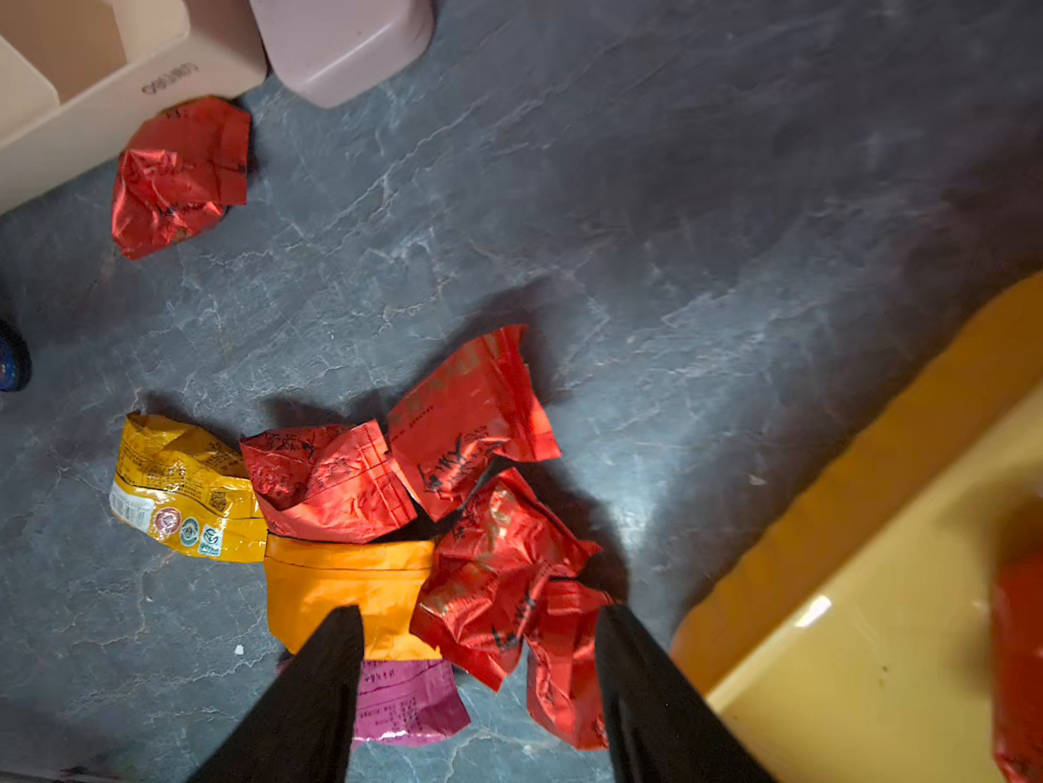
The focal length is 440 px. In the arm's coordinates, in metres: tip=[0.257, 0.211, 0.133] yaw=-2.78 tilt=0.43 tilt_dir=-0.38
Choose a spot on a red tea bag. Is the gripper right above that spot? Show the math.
Red tea bag: at (474, 414)
Spot straight below the gripper: (558, 456)
Gap right in the image ≈ -0.029 m
Gap up in the image ≈ 0.025 m
Image right, in the arm's axes = (cos(yaw), sin(yaw)) = (cos(-2.78), sin(-2.78)) = (-0.935, -0.354)
Image up, in the arm's axes = (-sin(yaw), cos(yaw)) = (0.354, -0.935)
Move = gap right × image right + gap up × image up = -0.029 × (-0.935, -0.354) + 0.025 × (0.354, -0.935) = (0.036, -0.013) m
Target = tip + move = (0.257, 0.211) + (0.036, -0.013) = (0.293, 0.198) m
Distance to move = √(0.036² + (-0.013)²) = 0.038 m
Lined up (within 0.02 m)? 0.038 ≥ 0.02, so no
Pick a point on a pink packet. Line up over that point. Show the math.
Pink packet: at (409, 710)
Spot straight below the gripper: (558, 456)
Gap right in the image ≈ -0.064 m
Gap up in the image ≈ -0.121 m
Image right, in the arm's axes = (cos(yaw), sin(yaw)) = (cos(-2.78), sin(-2.78)) = (-0.935, -0.354)
Image up, in the arm's axes = (-sin(yaw), cos(yaw)) = (0.354, -0.935)
Move = gap right × image right + gap up × image up = -0.064 × (-0.935, -0.354) + (-0.121) × (0.354, -0.935) = (0.017, 0.136) m
Target = tip + move = (0.257, 0.211) + (0.017, 0.136) = (0.274, 0.347) m
Distance to move = √(0.017² + 0.136²) = 0.137 m
Lined up before the move (within 0.02 m)? 0.137 ≥ 0.02, so no
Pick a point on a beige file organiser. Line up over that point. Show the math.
Beige file organiser: at (4, 93)
Spot straight below the gripper: (558, 456)
Gap right in the image ≈ -0.292 m
Gap up in the image ≈ 0.166 m
Image right, in the arm's axes = (cos(yaw), sin(yaw)) = (cos(-2.78), sin(-2.78)) = (-0.935, -0.354)
Image up, in the arm's axes = (-sin(yaw), cos(yaw)) = (0.354, -0.935)
Move = gap right × image right + gap up × image up = -0.292 × (-0.935, -0.354) + 0.166 × (0.354, -0.935) = (0.332, -0.052) m
Target = tip + move = (0.257, 0.211) + (0.332, -0.052) = (0.589, 0.159) m
Distance to move = √(0.332² + (-0.052)²) = 0.336 m
Lined up before the move (within 0.02 m)? 0.336 ≥ 0.02, so no
